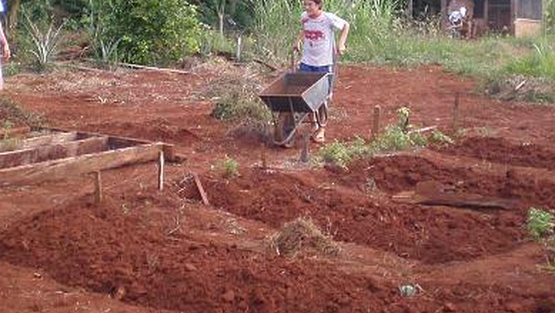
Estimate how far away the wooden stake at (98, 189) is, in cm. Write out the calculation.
Edge pixels: (97, 170), (98, 204)
Real span ≈ 21.2 cm
Span in pixels = √((98 − 97)² + (204 − 170)²) = 34 px
Focal length ≈ 890 px
Depth = focal length × real span ÷ span in pixels = 890 × 21.2 ÷ 34 = 554.9 cm
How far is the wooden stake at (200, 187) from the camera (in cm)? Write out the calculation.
Edge pixels: (194, 172), (207, 205)
Real span ≈ 24.9 cm
Span in pixels = √((207 − 194)² + (205 − 172)²) = 35 px
Depth = focal length × real span ÷ span in pixels = 890 × 24.9 ÷ 35 = 633.2 cm
